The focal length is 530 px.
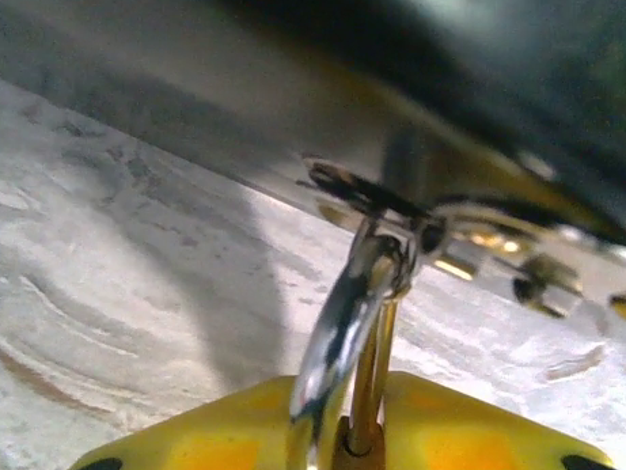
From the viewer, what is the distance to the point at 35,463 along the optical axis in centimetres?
9.5

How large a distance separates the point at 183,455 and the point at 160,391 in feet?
0.12

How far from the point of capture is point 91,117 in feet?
0.29

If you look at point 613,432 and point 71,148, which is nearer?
point 71,148

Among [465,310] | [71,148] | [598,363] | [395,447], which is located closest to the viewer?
[395,447]

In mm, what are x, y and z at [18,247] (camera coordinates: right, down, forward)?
(-49, 2, 90)

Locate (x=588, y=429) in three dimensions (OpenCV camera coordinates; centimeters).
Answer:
(8.2, 5.8, 15.8)

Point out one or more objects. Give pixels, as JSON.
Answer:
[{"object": "dark hasp", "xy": [355, 186]}]

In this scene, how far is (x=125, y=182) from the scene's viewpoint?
0.10 m

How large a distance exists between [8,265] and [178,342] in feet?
0.11

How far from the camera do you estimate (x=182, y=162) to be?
0.326 ft

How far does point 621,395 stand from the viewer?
0.536ft

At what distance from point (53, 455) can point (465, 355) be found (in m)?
0.09

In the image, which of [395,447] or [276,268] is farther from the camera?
[276,268]

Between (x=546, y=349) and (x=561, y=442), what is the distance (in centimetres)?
8.8

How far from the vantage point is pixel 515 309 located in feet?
0.46

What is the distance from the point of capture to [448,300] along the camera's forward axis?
130mm

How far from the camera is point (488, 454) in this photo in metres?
0.07
